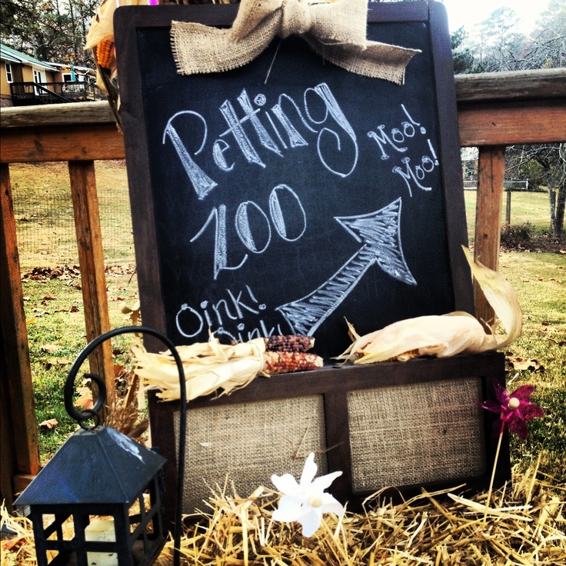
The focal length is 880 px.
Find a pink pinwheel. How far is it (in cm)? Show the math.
Location: (510, 417)
Edges: (484, 520), (521, 386)
Size in pixels = sqrt((521 - 484)**2 + (520 - 386)**2) = 139 px
Physical size ~ 24.0 cm
Depth = focal length * physical size / size in pixels = 880 * 24.0 / 139 = 151.9 cm
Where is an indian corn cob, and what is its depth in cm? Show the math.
Location: (290, 362)
Edges: (264, 363), (322, 361)
Size in pixels = sqrt((322 - 264)**2 + (363 - 361)**2) = 58 px
Physical size ~ 10.1 cm
Depth = focal length * physical size / size in pixels = 880 * 10.1 / 58 = 153.2 cm
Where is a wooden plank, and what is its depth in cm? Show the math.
Location: (91, 265)
Edges: (80, 161), (110, 397)
Size in pixels = sqrt((110 - 80)**2 + (397 - 161)**2) = 238 px
Physical size ~ 52.6 cm
Depth = focal length * physical size / size in pixels = 880 * 52.6 / 238 = 194.5 cm
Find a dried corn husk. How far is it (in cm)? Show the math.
Location: (442, 328)
Edges: (336, 357), (517, 304)
Size in pixels = sqrt((517 - 336)**2 + (357 - 304)**2) = 189 px
Physical size ~ 33.6 cm
Depth = focal length * physical size / size in pixels = 880 * 33.6 / 189 = 156.4 cm
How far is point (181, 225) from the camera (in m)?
1.598
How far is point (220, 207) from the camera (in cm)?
161.3
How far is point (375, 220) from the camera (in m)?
1.664
